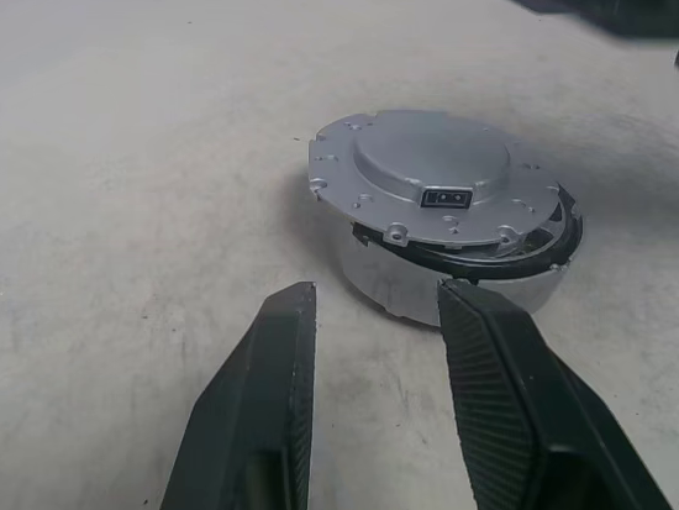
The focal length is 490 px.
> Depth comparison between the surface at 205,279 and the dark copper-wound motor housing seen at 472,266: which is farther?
surface at 205,279
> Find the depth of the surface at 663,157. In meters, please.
0.261
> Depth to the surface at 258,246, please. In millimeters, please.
185
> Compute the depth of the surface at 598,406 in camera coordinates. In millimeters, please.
66
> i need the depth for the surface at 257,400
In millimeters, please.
67
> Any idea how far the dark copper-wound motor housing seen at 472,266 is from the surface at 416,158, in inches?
1.6
